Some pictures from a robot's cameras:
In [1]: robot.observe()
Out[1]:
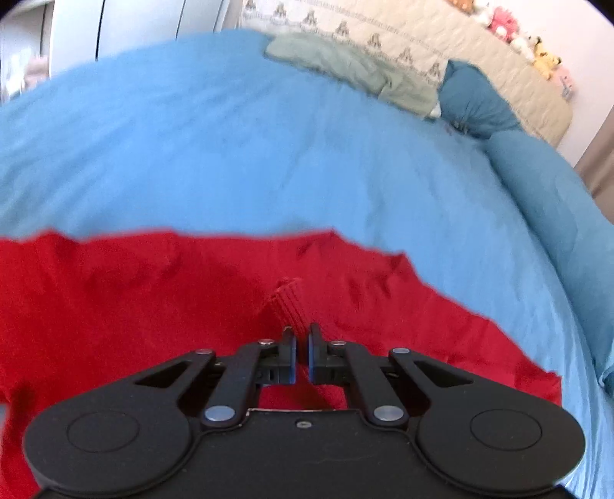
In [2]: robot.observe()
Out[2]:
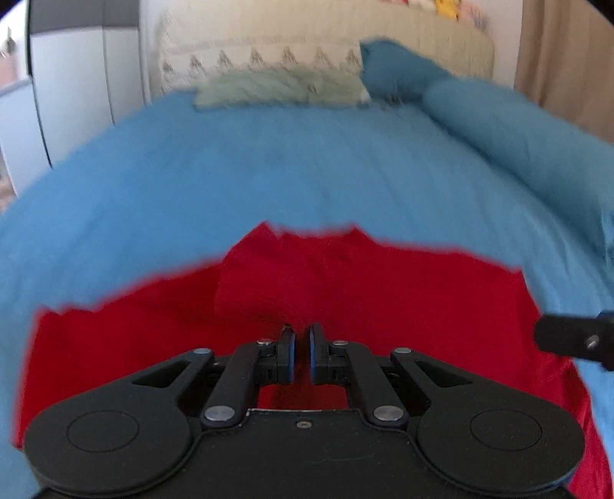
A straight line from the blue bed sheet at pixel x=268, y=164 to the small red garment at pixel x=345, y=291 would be 12.3 inches long.
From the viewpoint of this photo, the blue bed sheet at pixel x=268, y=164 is 18.0 inches away.
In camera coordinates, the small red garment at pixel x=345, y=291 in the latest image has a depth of 9.3 inches.
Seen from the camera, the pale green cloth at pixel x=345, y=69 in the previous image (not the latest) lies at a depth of 30.4 inches.
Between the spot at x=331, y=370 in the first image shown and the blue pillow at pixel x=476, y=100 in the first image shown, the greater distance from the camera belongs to the blue pillow at pixel x=476, y=100 in the first image shown.
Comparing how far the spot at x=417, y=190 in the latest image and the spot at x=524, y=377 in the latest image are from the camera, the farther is the spot at x=417, y=190 in the latest image.
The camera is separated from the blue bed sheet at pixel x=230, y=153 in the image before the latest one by 12.3 inches.
